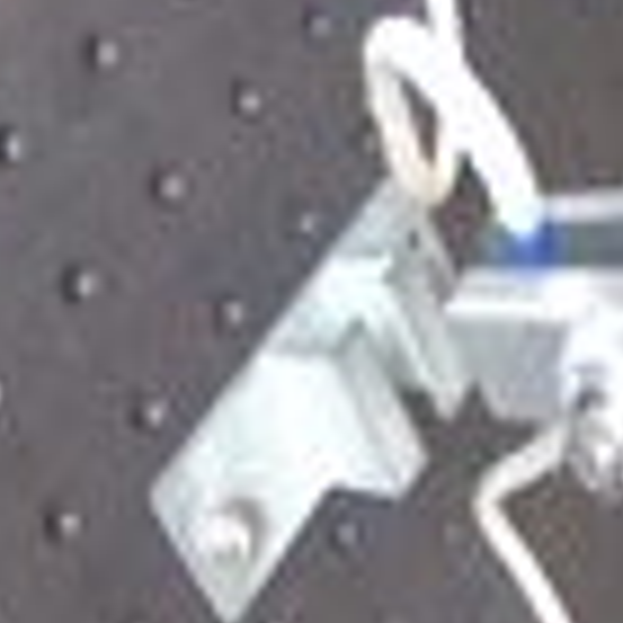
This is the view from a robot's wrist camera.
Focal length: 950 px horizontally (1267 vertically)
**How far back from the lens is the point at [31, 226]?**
175mm

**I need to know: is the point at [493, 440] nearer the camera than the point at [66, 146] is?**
no

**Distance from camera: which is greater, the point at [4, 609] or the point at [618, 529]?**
the point at [618, 529]

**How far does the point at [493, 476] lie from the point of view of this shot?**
247mm

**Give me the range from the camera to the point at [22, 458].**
174mm

